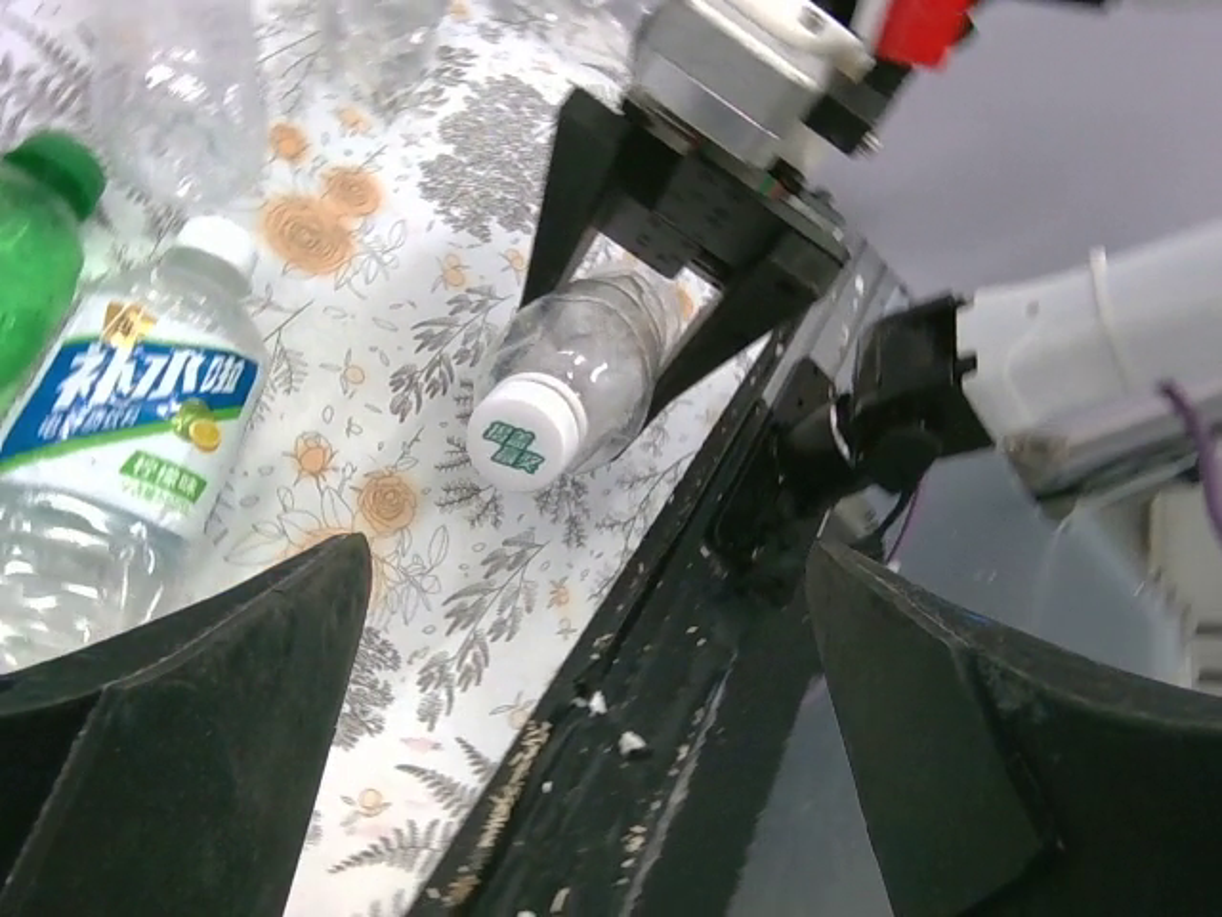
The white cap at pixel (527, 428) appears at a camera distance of 20.2 cm.
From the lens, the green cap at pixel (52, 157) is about 28.2 cm away.
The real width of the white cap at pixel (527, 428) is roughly 3.5 cm.
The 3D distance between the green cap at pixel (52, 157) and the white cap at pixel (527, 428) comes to 23.2 cm.
